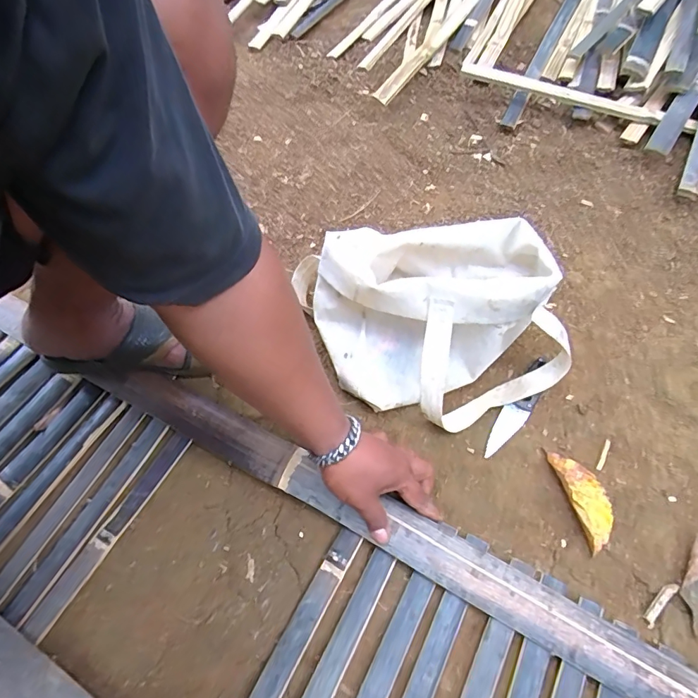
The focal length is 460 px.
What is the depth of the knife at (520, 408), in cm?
56.6
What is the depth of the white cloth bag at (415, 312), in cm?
55.6
